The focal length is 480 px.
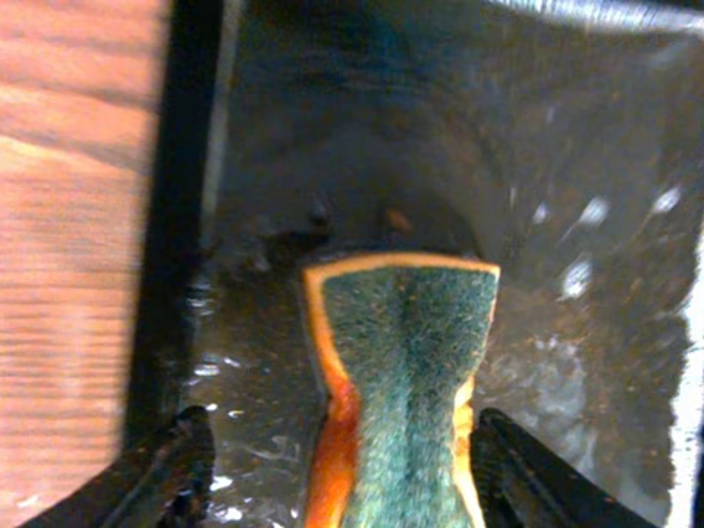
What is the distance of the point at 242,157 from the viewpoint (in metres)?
0.146

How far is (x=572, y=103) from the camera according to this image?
0.160 meters

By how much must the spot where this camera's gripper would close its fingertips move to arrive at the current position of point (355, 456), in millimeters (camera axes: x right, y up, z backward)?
(4, -18, -32)

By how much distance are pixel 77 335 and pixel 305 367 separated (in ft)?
0.233

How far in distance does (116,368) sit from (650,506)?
0.184 m

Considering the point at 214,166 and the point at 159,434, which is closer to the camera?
the point at 159,434

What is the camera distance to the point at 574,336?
6.33 inches

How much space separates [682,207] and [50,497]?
22.7 centimetres

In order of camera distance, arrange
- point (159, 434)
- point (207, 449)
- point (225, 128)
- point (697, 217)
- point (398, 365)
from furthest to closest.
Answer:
1. point (697, 217)
2. point (225, 128)
3. point (398, 365)
4. point (207, 449)
5. point (159, 434)

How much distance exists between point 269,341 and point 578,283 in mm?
104

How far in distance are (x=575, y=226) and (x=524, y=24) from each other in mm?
69

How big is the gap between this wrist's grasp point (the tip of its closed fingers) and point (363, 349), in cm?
3.1

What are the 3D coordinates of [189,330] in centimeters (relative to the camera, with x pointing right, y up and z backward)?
(-4.9, -2.0, -14.4)

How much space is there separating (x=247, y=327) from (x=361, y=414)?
4.5 cm

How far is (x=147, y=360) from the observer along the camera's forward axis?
0.145 metres

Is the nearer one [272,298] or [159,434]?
[159,434]

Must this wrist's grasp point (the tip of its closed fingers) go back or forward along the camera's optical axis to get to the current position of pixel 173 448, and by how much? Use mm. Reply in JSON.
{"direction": "back", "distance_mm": 18}

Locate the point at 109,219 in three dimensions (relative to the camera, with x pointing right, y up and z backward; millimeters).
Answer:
(-75, 14, -145)

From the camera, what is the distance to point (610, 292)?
16.2 cm

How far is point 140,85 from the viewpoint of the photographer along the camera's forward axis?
14.6cm

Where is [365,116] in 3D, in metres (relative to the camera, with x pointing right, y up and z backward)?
(0.004, 0.047, -0.151)

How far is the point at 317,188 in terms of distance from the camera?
14.9 cm

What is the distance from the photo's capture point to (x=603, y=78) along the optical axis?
0.161 meters

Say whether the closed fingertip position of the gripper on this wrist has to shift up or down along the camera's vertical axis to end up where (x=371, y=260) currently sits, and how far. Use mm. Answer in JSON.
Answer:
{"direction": "up", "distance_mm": 35}

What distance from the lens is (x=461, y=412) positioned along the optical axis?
127mm

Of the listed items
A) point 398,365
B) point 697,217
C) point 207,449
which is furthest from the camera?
point 697,217

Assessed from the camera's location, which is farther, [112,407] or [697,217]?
[697,217]
